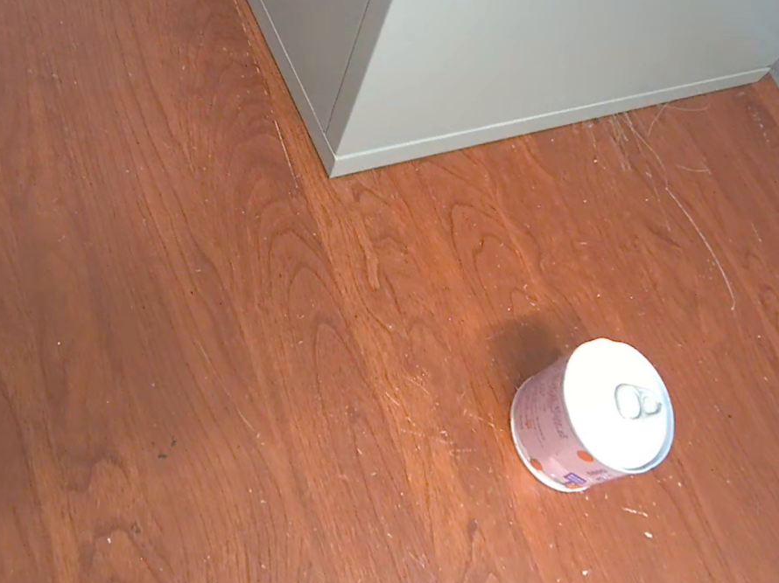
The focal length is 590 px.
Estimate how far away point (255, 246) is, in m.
0.372
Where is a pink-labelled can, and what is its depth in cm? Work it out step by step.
Location: (593, 410)
Opposite edges: (514, 440), (665, 390)
Size in pixels = sqrt((665 - 514)**2 + (440 - 390)**2) = 159 px
Real size ~ 9.5 cm
Depth = focal length * real size / size in pixels = 590 * 9.5 / 159 = 35.3 cm
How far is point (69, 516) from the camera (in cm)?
28.4
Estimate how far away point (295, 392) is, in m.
0.344
